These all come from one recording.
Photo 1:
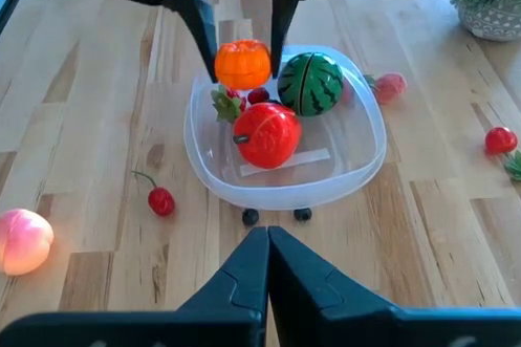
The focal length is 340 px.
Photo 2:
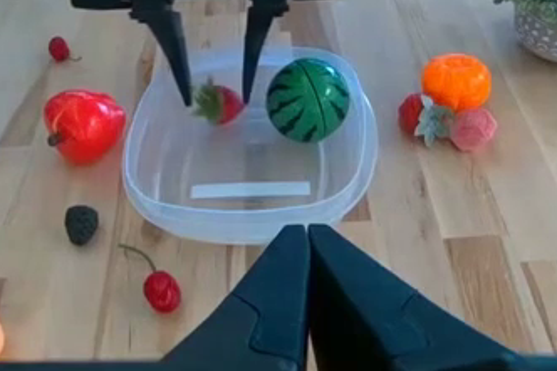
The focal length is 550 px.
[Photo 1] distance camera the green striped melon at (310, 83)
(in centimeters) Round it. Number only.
33
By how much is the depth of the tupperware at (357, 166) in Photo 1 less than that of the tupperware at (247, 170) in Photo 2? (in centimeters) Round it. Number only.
9
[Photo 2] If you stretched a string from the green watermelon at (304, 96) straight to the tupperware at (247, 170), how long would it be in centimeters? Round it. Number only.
8
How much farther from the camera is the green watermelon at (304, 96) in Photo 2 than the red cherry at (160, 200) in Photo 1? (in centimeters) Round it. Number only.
8
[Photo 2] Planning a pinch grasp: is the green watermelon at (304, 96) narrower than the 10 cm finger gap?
Yes
